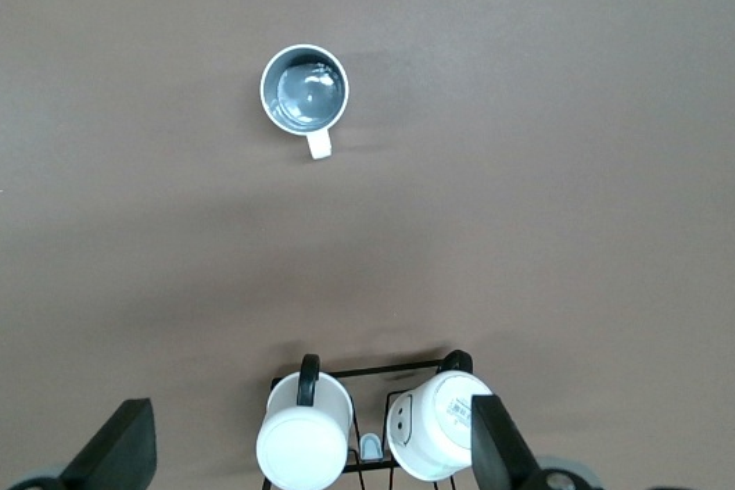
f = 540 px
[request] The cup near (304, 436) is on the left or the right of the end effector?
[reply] It's left for the cup near (304, 436).
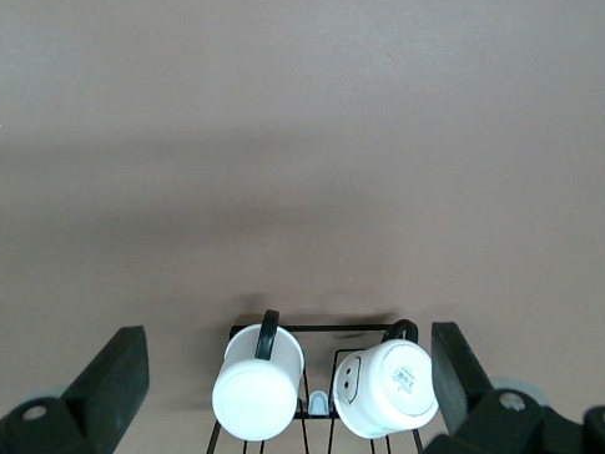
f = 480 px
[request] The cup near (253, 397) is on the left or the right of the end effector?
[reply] It's left for the cup near (253, 397).
